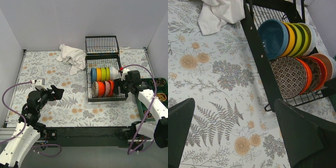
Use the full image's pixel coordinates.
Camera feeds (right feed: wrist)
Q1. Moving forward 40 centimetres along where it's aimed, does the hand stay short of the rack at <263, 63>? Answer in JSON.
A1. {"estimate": false}

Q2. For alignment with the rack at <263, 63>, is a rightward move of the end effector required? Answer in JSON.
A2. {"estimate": true}

